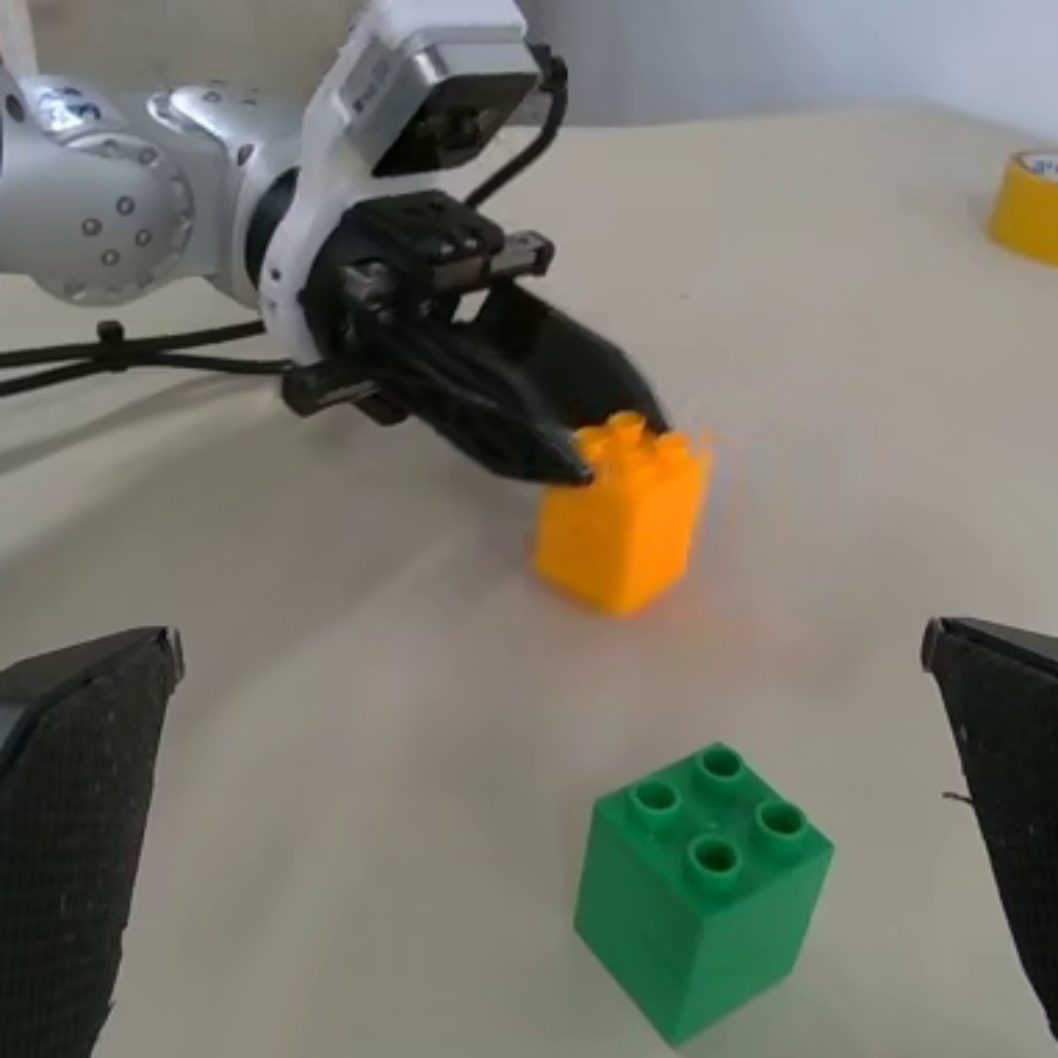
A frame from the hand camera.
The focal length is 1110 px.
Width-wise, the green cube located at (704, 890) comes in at 2 inches.
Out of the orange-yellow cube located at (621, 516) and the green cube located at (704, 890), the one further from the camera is the orange-yellow cube.
